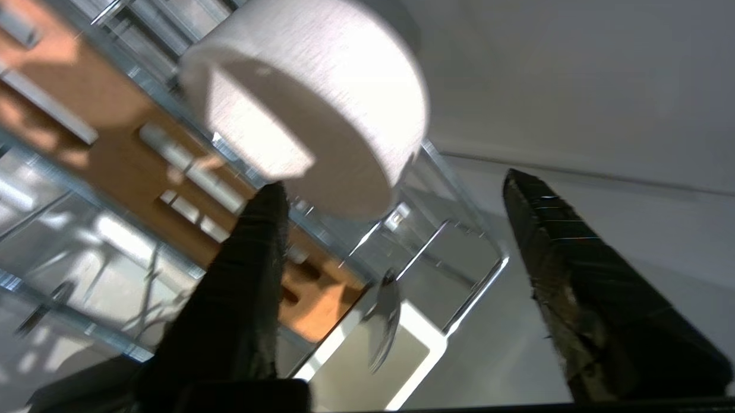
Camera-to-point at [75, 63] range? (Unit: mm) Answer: roughly 150 mm
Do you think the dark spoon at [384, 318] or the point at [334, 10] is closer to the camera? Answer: the point at [334, 10]
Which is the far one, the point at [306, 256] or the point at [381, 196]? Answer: the point at [306, 256]
